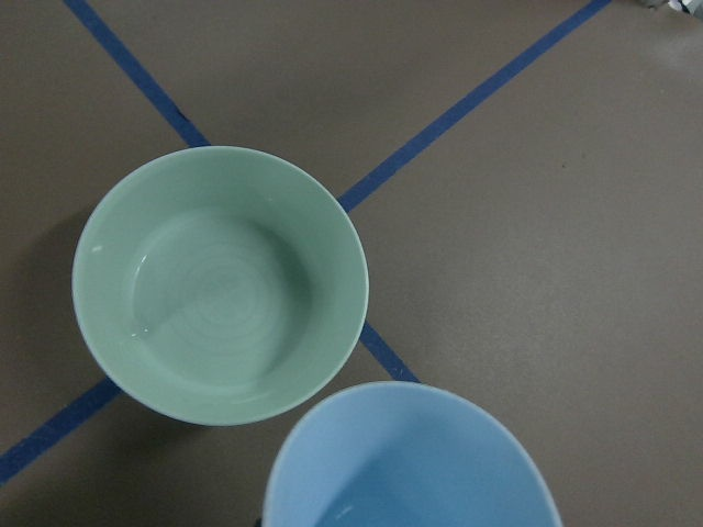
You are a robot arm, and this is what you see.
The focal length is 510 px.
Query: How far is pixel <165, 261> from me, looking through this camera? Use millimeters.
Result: 242 mm
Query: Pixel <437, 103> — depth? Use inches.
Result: 12.7 in
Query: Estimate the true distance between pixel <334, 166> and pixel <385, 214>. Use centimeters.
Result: 4.0 cm
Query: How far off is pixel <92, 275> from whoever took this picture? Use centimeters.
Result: 20.5 cm
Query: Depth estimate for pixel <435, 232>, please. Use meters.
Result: 0.293 m
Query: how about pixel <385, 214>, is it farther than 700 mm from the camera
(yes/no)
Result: No
